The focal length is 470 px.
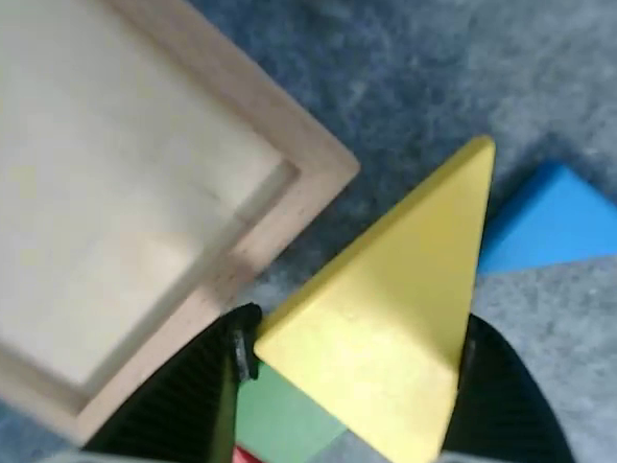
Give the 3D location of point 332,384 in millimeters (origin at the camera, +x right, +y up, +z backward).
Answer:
(5, -35, -107)

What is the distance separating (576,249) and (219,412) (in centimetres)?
9.0

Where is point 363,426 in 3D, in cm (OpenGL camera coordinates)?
(1.3, -4.6, -11.0)

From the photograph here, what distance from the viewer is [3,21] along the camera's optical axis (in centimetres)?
10.2

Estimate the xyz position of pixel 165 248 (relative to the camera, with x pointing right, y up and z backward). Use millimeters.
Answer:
(-37, -4, -122)

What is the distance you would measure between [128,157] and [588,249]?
0.112 metres

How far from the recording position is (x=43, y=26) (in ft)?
0.334

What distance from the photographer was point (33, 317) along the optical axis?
132 mm

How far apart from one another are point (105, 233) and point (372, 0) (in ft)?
0.278

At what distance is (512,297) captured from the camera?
129mm

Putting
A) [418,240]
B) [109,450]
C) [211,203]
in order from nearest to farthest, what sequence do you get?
[109,450] → [418,240] → [211,203]

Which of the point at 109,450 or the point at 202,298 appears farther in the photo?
the point at 202,298

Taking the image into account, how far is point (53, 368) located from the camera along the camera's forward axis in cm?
14.0

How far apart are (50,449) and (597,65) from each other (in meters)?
0.190

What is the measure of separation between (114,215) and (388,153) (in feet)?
0.230

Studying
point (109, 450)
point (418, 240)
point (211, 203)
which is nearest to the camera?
point (109, 450)

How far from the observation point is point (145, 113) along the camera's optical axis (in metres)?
0.109

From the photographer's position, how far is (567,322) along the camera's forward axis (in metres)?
0.132

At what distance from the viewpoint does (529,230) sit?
0.111 m

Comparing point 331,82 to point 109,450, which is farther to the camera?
point 331,82

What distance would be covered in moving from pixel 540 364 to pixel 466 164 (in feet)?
0.258

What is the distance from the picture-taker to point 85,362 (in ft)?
0.455

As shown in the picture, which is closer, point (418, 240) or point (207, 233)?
point (418, 240)
